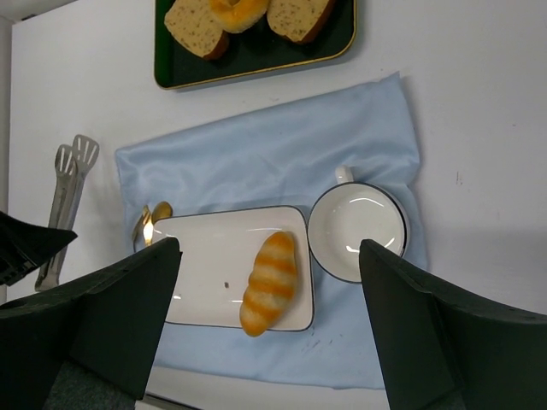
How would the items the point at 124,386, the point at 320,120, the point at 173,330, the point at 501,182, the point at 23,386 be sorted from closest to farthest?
the point at 23,386 < the point at 124,386 < the point at 501,182 < the point at 320,120 < the point at 173,330

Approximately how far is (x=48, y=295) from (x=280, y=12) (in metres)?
0.429

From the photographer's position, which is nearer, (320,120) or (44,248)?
(320,120)

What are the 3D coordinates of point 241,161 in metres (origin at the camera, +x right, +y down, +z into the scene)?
(-0.055, -0.056, 0.466)

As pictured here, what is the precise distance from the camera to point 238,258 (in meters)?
0.457

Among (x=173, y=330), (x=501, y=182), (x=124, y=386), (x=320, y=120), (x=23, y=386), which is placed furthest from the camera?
(x=173, y=330)

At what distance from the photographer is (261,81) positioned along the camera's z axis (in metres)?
0.461

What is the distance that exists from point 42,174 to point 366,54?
0.655 m

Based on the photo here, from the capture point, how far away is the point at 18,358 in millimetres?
60

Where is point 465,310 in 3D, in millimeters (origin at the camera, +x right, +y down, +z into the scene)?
(39, 23, 70)

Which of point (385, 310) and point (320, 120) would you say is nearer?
point (385, 310)

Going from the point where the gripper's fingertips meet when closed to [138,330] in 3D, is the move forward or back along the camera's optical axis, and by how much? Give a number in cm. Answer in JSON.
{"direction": "back", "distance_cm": 4.2}

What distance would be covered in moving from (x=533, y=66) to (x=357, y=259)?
267 millimetres

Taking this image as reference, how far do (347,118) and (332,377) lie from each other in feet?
1.031

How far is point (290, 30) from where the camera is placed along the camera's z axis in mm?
413

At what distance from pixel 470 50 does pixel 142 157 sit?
0.471 m

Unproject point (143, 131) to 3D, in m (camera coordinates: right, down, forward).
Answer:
(-0.229, -0.117, 0.553)

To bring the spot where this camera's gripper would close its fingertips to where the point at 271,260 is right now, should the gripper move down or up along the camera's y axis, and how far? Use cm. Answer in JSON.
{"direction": "down", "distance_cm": 5.0}

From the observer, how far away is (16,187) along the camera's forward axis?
70.6 centimetres

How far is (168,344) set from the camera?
1.700ft

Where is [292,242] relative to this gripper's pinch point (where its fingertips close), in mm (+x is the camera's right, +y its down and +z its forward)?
(20, 29, 261)

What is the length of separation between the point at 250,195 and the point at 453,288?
0.382 m

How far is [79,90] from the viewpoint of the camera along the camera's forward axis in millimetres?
626

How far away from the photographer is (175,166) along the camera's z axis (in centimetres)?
51.5

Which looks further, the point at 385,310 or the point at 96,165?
the point at 96,165

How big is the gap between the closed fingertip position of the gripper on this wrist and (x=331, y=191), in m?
0.226

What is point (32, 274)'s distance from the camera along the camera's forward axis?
676 millimetres
